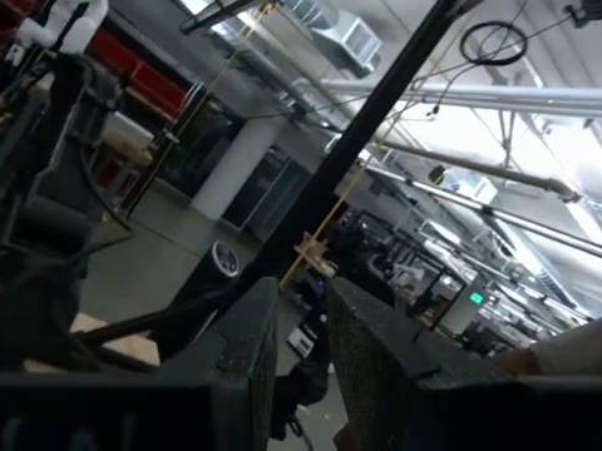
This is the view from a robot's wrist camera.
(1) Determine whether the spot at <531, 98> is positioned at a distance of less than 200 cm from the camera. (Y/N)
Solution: N
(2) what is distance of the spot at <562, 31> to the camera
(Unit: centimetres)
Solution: 244.9 cm
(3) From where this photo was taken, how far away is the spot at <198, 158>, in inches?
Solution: 206.4 in
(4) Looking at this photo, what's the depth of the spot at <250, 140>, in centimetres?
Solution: 530.8 cm
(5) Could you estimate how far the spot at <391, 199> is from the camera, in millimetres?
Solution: 4953 mm
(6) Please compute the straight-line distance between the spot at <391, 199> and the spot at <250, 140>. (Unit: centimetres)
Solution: 195.8 cm
